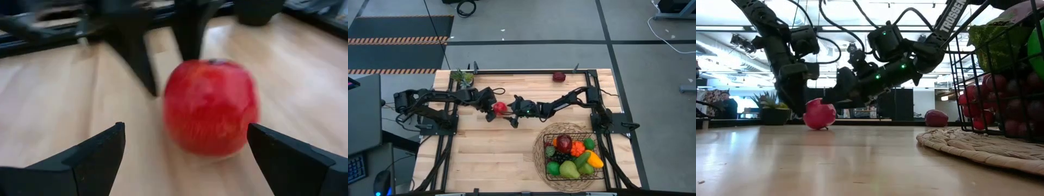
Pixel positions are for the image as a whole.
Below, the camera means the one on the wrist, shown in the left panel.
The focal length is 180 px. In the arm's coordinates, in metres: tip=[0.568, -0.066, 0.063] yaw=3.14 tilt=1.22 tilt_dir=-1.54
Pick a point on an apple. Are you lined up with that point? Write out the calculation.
Apple: at (209, 106)
Going straight down, the gripper lands at: (190, 147)
Error right in the picture ≈ 0.014 m
Error up in the picture ≈ 0.015 m
Picture right, in the arm's axes = (cos(yaw), sin(yaw)) = (cos(3.14), sin(3.14)) = (-1.000, 0.002)
Picture up, in the arm's axes = (-sin(yaw), cos(yaw)) = (-0.002, -1.000)
Move = error right * picture right + error up * picture up = 0.014 * (-1.000, 0.002) + 0.015 * (-0.002, -1.000) = (-0.014, -0.015) m
New position = tip + move = (0.568, -0.066) + (-0.014, -0.015) = (0.554, -0.081) m
Length of the move = sqrt((-0.014)^2 + (-0.015)^2) = 0.021 m
Lined up (within 0.02 m)? 0.021 >= 0.02, so no
